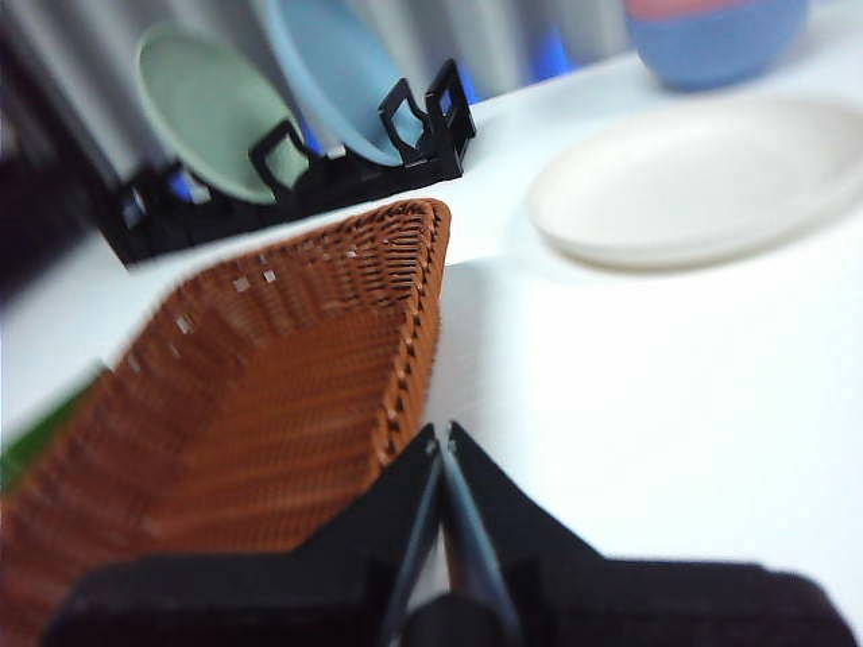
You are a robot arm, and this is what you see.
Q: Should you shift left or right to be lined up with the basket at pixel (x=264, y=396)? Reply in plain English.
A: Confirmed: left.
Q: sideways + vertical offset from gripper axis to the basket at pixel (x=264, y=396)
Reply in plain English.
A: Go 10.7 cm to the left and 10.2 cm down.
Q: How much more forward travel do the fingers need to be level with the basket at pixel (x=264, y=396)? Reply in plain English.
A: The basket at pixel (x=264, y=396): 22.0 cm.
